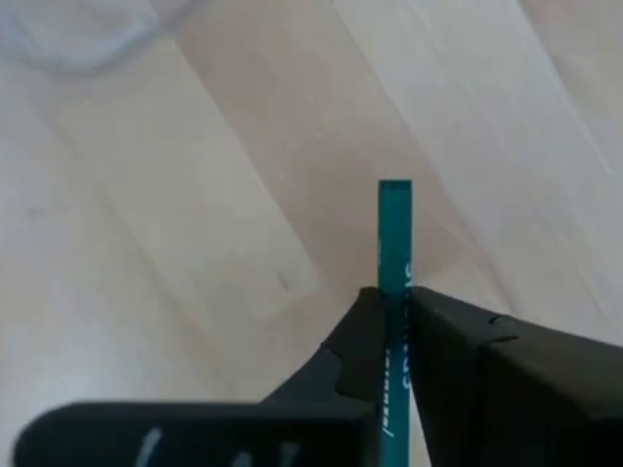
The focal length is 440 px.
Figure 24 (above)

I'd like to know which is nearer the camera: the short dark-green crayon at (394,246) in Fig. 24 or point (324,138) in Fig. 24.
the short dark-green crayon at (394,246) in Fig. 24

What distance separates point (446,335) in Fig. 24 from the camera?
7.4 centimeters

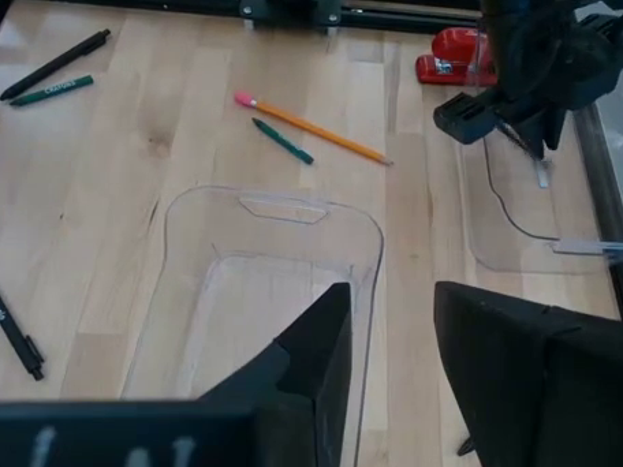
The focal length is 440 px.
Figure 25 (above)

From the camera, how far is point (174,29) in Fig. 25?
57.8 centimeters

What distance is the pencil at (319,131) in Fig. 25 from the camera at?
51.0 centimeters

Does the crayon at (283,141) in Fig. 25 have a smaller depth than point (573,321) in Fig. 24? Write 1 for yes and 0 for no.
0

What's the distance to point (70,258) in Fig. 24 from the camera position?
15.8 centimeters

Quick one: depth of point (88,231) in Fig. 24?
15.6 centimeters

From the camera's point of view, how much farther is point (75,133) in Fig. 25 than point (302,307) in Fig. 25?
8.0 centimeters

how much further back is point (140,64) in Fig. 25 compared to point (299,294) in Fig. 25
11.7 centimeters

